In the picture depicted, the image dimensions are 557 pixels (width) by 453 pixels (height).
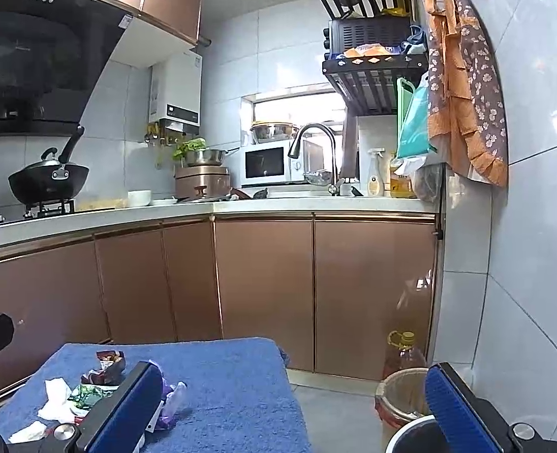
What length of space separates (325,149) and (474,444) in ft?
5.53

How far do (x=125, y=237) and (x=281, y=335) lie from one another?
0.73 meters

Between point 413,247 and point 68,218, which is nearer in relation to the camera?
point 68,218

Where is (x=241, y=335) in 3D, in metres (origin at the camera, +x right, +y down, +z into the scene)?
(-0.168, 0.474, 1.312)

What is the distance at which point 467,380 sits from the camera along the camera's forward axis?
724mm

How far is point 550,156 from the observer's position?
351 mm

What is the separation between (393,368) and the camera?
0.95 m

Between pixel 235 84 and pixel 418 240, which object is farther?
pixel 235 84

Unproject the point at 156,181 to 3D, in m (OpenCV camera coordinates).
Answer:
(-0.704, -0.279, 1.716)

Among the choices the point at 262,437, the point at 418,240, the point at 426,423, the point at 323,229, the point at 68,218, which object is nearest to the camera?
the point at 262,437

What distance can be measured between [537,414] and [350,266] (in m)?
0.83

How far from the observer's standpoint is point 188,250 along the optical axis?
1.17 m

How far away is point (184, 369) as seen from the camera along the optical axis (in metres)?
0.57

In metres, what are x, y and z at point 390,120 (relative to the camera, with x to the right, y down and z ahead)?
(0.569, -0.573, 1.503)

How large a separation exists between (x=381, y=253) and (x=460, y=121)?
1.760 feet

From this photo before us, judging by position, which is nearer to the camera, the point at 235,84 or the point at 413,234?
the point at 413,234

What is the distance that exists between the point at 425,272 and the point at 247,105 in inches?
58.30

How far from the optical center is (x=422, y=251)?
3.244ft

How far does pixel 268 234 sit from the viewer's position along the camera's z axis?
121.9cm

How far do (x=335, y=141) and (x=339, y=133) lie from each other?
0.637 ft

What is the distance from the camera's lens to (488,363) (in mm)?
622

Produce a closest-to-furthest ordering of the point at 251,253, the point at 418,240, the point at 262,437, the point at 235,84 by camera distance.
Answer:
the point at 262,437 → the point at 418,240 → the point at 251,253 → the point at 235,84

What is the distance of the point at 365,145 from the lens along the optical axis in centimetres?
156.5
